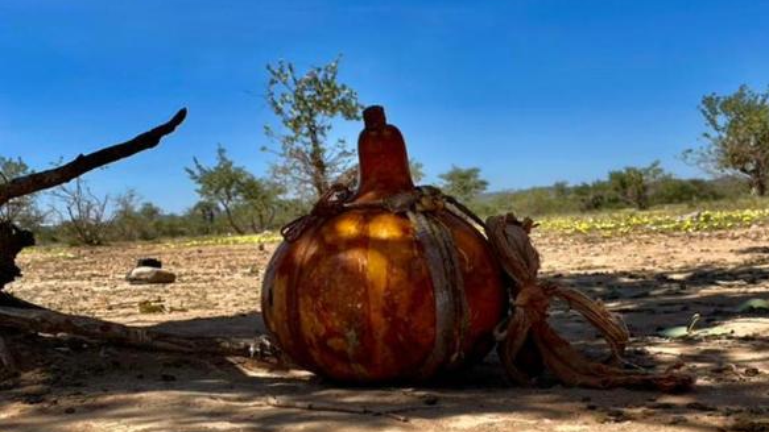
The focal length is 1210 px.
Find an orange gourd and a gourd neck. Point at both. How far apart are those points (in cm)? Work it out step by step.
Orange gourd: at (384, 275), depth ≈ 108.1 cm
Gourd neck: at (381, 158), depth ≈ 115.9 cm
Offset across the image ≈ 11.7 cm
Depth offset = 115.9 - 108.1 = 7.8 cm
Straight-line distance = sqrt(offset across the image^2 + depth offset^2) = sqrt(11.7^2 + 7.8^2) = 14.1 cm
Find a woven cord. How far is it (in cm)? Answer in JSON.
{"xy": [549, 337], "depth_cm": 113.7}
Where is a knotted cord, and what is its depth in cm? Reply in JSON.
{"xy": [528, 295], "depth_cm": 112.6}
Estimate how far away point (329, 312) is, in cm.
109.2
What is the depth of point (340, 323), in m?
1.091
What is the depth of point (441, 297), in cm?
109.3
